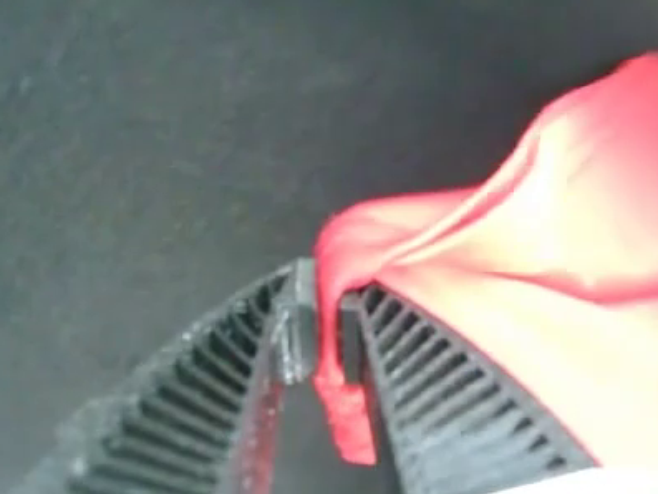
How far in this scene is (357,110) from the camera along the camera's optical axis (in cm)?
30.0

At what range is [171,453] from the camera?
0.306ft

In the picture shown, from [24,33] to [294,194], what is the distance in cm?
12.7

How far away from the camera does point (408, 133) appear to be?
298mm

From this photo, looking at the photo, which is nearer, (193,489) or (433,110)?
(193,489)

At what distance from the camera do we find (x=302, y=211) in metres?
0.300

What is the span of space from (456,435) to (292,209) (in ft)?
0.697

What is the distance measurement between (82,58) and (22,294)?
3.77 inches

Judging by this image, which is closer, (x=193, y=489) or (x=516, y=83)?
(x=193, y=489)

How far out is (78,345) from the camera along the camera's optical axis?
30.8cm

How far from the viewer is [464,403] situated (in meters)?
0.098

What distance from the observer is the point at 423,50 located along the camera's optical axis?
0.298 meters

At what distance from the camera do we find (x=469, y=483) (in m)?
0.086

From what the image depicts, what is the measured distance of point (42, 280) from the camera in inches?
12.14

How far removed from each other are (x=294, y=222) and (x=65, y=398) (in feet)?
0.357

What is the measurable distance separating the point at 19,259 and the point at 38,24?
3.72 inches

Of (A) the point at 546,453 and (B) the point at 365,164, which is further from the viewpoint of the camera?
(B) the point at 365,164

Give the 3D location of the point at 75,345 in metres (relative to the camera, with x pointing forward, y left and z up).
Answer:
(0.308, 0.098, -0.038)

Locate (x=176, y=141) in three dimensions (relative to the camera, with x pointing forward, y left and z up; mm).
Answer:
(304, 61, 42)

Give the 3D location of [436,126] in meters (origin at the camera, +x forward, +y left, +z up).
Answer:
(0.297, -0.043, 0.048)

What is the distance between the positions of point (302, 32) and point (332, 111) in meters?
0.035
